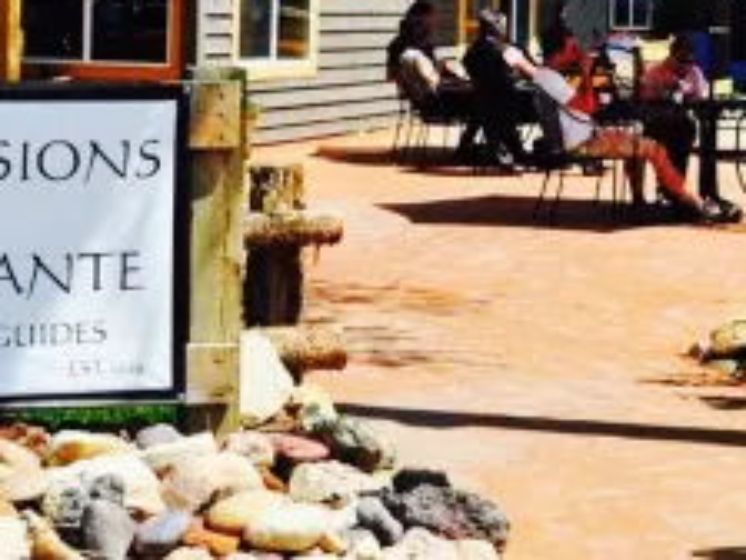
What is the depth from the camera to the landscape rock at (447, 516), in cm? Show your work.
Opposite edges: (386, 498), (508, 522)
Real size across the line of sight ≈ 33.4 cm
Size in the image = √((508 - 386)² + (522 - 498)²) = 124 px
Focal length ≈ 2070 px
Distance = focal length × real size / size in the image = 2070 × 33.4 / 124 = 557.6 cm
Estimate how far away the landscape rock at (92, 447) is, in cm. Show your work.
Opposite edges: (43, 458), (125, 439)
Real size across the line of sight ≈ 24.0 cm
Size in the image = √((125 - 43)² + (458 - 439)²) = 84 px
Distance = focal length × real size / size in the image = 2070 × 24.0 / 84 = 591.4 cm
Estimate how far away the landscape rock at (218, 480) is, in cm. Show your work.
Opposite edges: (163, 500), (258, 468)
Real size across the line of sight ≈ 26.8 cm
Size in the image = √((258 - 163)² + (500 - 468)²) = 100 px
Distance = focal length × real size / size in the image = 2070 × 26.8 / 100 = 554.8 cm
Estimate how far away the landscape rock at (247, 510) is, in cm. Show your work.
Opposite edges: (210, 528), (271, 490)
Real size across the line of sight ≈ 18.5 cm
Size in the image = √((271 - 210)² + (528 - 490)²) = 72 px
Distance = focal length × real size / size in the image = 2070 × 18.5 / 72 = 531.9 cm
